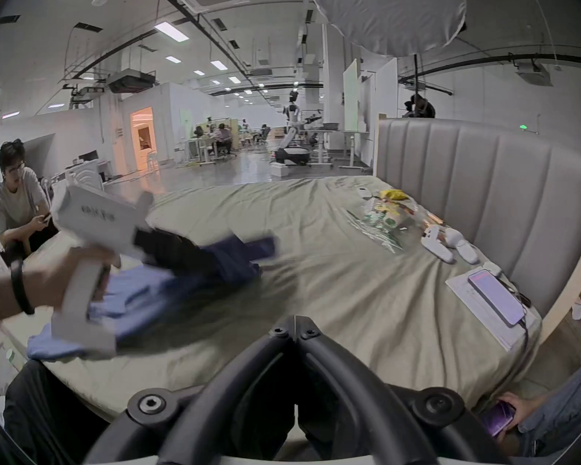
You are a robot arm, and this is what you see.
Operator: I need the actual distance from point (x=280, y=145) to point (x=130, y=174), not the on-screen one.
Options: 11.43 meters | 5.63 meters
Robot: 5.63 meters
Operator: distance camera point (x=130, y=174)
Options: 5.68 meters | 3.25 meters | 9.93 meters
Robot: 5.68 meters
Operator: What's the camera's distance to point (x=143, y=168)?
Options: 6.02 meters | 2.92 meters
Robot: 6.02 meters
Operator: Tell me the distance from the camera to point (x=367, y=351).
Options: 0.55 meters | 1.12 meters | 0.27 meters
Robot: 0.27 meters
Operator: How far into the scene is point (x=398, y=382), counting from the camera?
Options: 0.21 meters | 0.11 meters
Robot: 0.21 meters
Operator: Could you estimate how far point (x=383, y=167) is from the camera?
Options: 0.52 meters | 1.01 meters | 1.96 meters
Robot: 1.01 meters
Operator: Which is farther from the spot the photo was taken from, point (x=280, y=145) or point (x=281, y=64)?
Options: point (x=281, y=64) | point (x=280, y=145)
Robot: point (x=281, y=64)
Operator: Between point (x=281, y=64) and point (x=398, y=382), what's the distance?
Options: 6.13 meters | 8.75 meters
Robot: 8.75 meters
